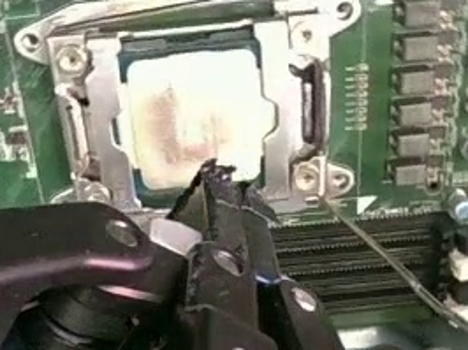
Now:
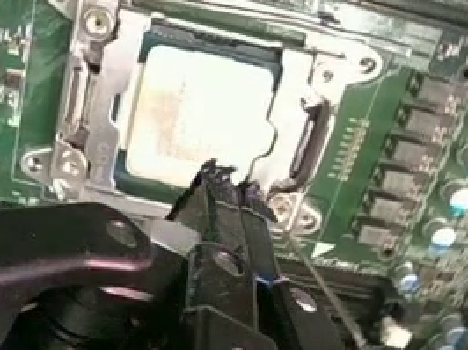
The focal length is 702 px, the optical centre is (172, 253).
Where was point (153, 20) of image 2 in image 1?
[122, 39]
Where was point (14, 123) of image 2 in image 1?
[33, 175]
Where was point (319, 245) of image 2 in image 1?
[360, 200]
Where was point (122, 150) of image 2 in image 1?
[135, 169]
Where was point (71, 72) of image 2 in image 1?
[65, 113]
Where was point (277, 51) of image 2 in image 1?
[249, 28]
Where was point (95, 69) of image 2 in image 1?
[85, 102]
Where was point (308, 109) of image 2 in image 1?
[300, 73]
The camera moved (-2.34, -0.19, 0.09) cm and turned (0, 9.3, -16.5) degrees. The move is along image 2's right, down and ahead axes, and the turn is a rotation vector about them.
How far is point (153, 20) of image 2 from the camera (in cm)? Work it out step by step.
Same point in image 1: (122, 39)
Lens distortion: small
With the camera's turn undone = (122, 39) rotated by (0, -9.3, 16.5) degrees = (72, 13)
Parallax in x = 72 − 153 = -81 px
Pixels from centre = 72 − 172 = -100 px
Depth = (focal length × move right − pixels from centre × move ahead) ÷ parallax = (702 × (-2.34) − (-100) × 0.09) ÷ (-81) = (-1642.68 − (-9)) ÷ (-81) = -1633.68 ÷ (-81) = 20.2 cm
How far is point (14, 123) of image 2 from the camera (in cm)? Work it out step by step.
Same point in image 1: (33, 175)
Lens distortion: small
With the camera's turn undone = (33, 175) rotated by (0, -9.3, 16.5) degrees = (-59, 117)
Parallax in x = -59 − 14 = -73 px
Pixels from centre = -59 − 172 = -231 px
Depth = (focal length × move right − pixels from centre × move ahead) ÷ parallax = (702 × (-2.34) − (-231) × 0.09) ÷ (-73) = (-1642.68 − (-20.79)) ÷ (-73) = -1621.89 ÷ (-73) = 22.2 cm
